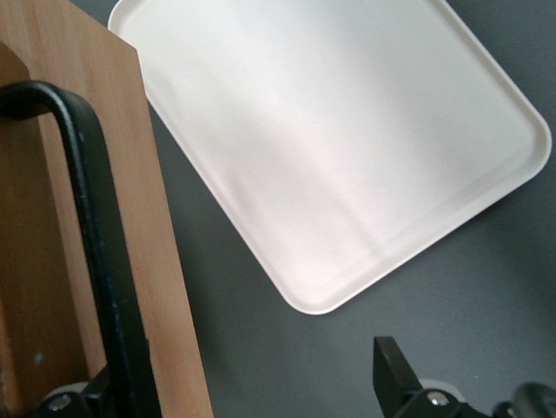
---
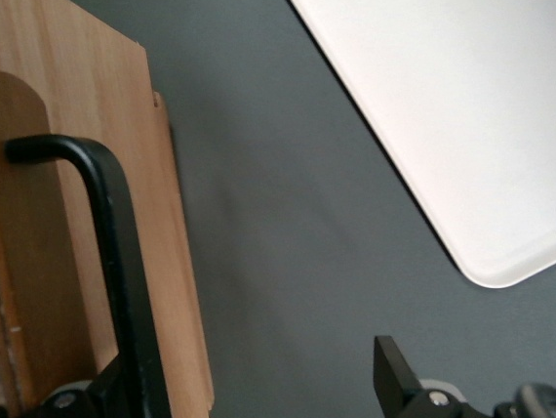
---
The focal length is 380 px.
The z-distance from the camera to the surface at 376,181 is 35.9 centimeters.
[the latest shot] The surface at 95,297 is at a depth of 15.3 centimeters.
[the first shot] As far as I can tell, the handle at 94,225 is 11.1 centimeters from the camera.
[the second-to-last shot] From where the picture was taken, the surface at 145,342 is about 12.2 centimeters away.
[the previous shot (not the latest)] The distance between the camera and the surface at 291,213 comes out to 36.1 centimeters.
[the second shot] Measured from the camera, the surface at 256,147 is 37.7 centimeters away.
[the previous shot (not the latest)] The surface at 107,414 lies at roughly 10.9 centimeters from the camera.
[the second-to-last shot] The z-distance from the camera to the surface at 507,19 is 31.5 centimeters.
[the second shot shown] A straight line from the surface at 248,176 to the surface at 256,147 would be 3.1 centimeters long.
